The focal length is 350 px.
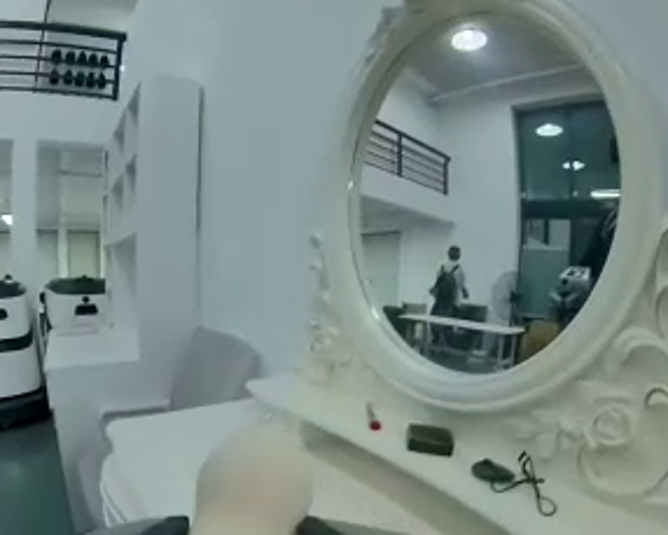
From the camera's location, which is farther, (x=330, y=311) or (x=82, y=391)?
(x=82, y=391)

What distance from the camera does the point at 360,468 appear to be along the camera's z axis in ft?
1.81

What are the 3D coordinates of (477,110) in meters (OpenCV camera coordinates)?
(0.227, -0.246, 0.556)

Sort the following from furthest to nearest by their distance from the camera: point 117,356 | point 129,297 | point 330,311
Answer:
point 129,297, point 117,356, point 330,311

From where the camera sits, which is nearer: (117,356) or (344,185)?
(344,185)

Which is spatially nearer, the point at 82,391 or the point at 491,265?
the point at 491,265

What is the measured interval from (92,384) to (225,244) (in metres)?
0.72

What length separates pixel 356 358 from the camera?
2.164ft

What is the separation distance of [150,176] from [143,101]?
307mm

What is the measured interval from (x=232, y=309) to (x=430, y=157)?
0.76 meters

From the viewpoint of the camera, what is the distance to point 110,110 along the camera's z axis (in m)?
2.90

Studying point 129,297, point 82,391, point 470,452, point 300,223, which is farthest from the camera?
point 129,297

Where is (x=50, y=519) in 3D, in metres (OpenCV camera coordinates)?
(-1.199, 1.068, 0.941)

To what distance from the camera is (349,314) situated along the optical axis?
674 mm

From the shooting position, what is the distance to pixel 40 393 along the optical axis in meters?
1.88

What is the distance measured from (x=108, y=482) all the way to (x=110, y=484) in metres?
0.01

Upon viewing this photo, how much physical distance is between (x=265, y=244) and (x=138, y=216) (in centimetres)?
59.1

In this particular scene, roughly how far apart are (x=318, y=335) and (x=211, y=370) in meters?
0.54

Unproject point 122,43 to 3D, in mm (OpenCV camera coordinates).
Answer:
(-2075, -2556, 3192)

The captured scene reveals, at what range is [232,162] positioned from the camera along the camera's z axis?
3.753 feet

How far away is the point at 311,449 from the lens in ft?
1.96

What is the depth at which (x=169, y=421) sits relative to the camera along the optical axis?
66.4cm

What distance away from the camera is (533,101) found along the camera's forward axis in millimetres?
489
